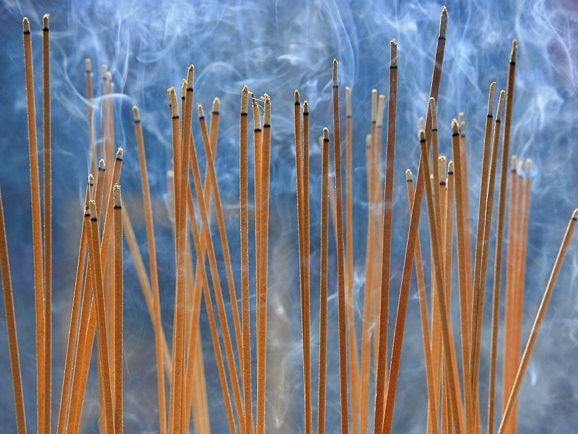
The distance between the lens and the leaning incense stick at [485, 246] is 15 in.
